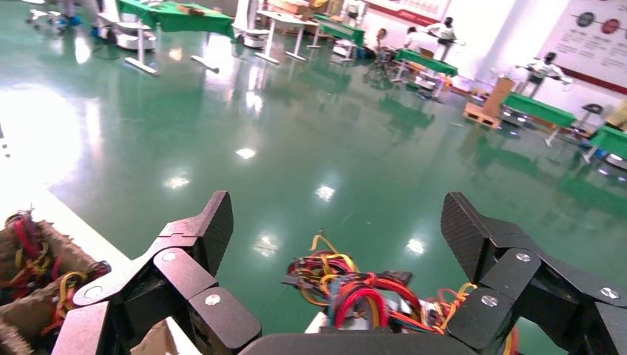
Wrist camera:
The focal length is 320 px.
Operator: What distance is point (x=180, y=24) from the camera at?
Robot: 272.8 cm
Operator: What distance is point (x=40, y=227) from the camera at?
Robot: 41.8 cm
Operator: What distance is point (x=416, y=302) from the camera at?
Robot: 38.5 cm
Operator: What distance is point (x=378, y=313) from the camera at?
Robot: 34.1 cm
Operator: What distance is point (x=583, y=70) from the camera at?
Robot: 424.8 cm
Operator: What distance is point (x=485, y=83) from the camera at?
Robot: 473.3 cm
